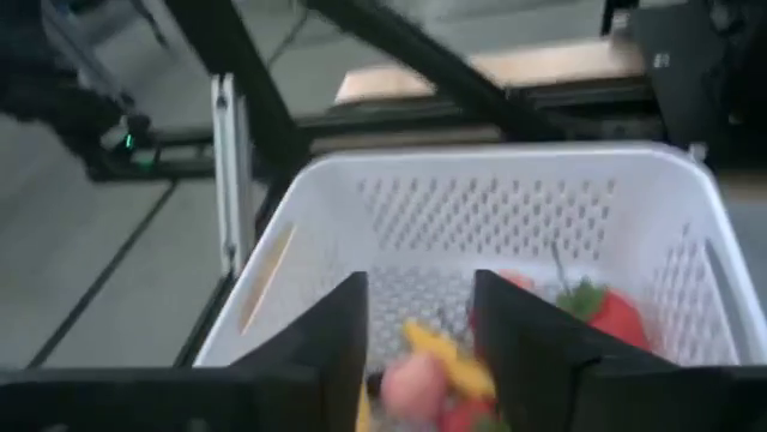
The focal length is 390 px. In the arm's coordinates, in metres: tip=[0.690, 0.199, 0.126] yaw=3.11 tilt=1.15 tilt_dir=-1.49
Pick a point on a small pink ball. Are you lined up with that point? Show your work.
Small pink ball: pixel (414, 384)
Where the gripper would land if it went straight down: (460, 412)
Gap right in the image ≈ -0.019 m
Gap up in the image ≈ 0.008 m
Image right, in the arm's axes = (cos(yaw), sin(yaw)) = (cos(3.11), sin(3.11)) = (-1.000, 0.032)
Image up, in the arm's axes = (-sin(yaw), cos(yaw)) = (-0.032, -1.000)
Move = gap right × image right + gap up × image up = -0.019 × (-1.000, 0.032) + 0.008 × (-0.032, -1.000) = (0.019, -0.009) m
Goal = tip + move = (0.690, 0.199) + (0.019, -0.009) = (0.709, 0.190) m
Length of the move = √(0.019² + (-0.009)²) = 0.021 m
Lined up (within 0.02 m)? 0.021 ≥ 0.02, so no
